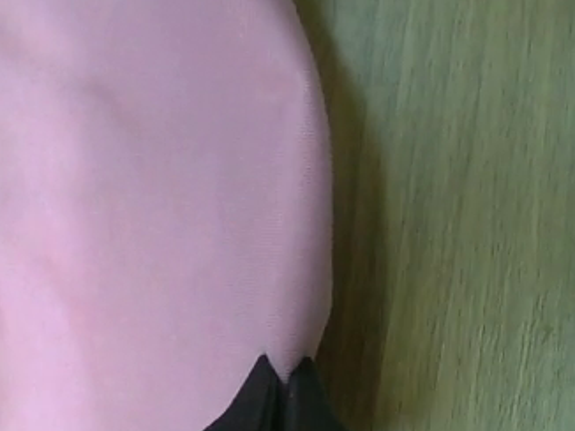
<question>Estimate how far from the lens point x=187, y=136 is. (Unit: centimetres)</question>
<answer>About 18.7 centimetres</answer>
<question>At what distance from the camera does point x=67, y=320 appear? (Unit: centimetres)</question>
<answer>About 20.2 centimetres</answer>
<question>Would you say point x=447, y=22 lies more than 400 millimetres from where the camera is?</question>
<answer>No</answer>
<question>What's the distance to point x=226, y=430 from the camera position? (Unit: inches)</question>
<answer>About 3.9 inches</answer>
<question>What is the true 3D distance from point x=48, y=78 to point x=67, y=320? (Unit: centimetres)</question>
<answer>About 6.8 centimetres</answer>
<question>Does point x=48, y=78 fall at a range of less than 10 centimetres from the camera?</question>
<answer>No</answer>
